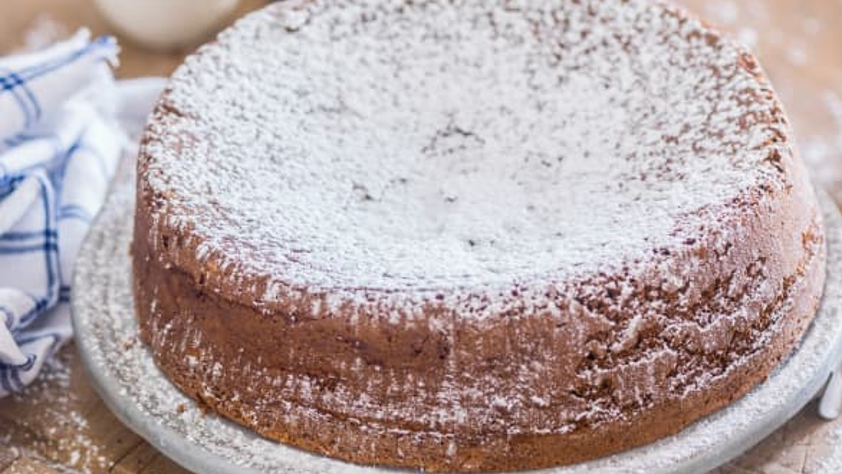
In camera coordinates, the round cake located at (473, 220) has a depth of 81 centimeters.
